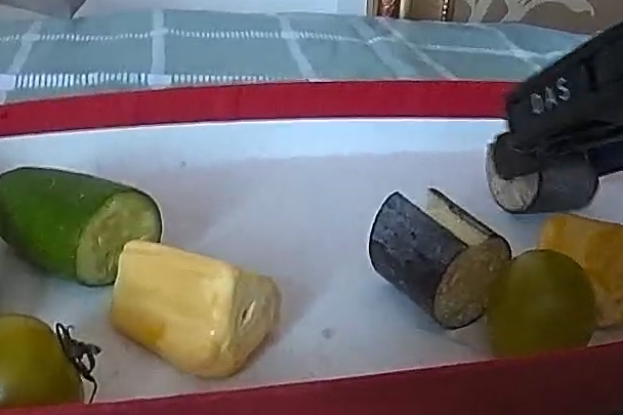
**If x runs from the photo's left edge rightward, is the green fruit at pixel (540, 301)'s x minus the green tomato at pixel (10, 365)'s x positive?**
Yes.

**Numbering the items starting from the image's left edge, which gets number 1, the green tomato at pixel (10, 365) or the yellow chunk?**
The green tomato.

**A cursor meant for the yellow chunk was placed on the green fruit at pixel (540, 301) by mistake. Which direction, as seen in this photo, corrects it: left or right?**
Left.

